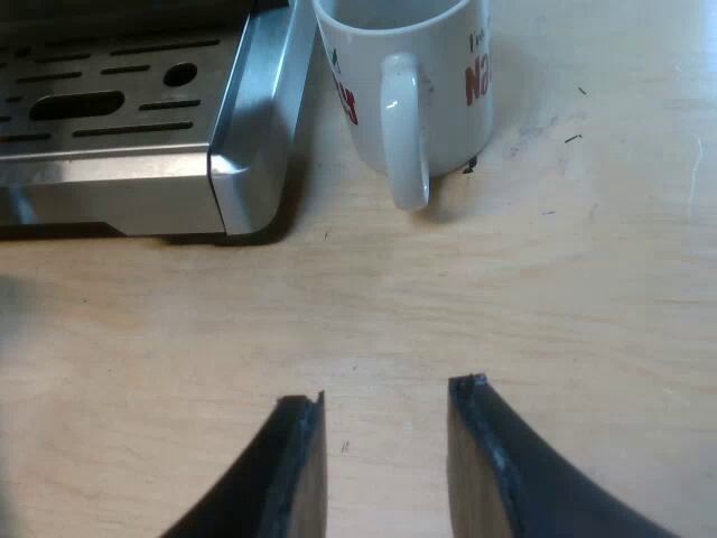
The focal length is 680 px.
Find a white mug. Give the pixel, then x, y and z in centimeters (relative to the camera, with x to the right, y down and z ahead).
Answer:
[409, 84], at (1.7, -8.4, 29.1)

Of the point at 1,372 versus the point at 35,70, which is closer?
the point at 1,372

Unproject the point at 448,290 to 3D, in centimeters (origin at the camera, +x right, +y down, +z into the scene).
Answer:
(3.9, 0.5, 32.9)

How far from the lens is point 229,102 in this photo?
0.35 metres

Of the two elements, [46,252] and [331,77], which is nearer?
[46,252]

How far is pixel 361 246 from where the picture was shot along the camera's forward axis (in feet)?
1.16

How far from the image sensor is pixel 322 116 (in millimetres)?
412

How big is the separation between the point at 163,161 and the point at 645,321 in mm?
236

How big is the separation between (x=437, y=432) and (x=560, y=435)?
0.05m

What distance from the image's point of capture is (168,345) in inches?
13.45

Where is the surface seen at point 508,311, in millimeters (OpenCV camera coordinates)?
(65, 14, 317)

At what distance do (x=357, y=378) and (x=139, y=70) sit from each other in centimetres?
21.2

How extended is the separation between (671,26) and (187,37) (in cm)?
27.6

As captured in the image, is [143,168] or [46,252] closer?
[143,168]

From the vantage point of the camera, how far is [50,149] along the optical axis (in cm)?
35.1

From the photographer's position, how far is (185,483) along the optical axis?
11.81 inches

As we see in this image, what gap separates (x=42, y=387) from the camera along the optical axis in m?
0.34

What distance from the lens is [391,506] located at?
10.96 inches
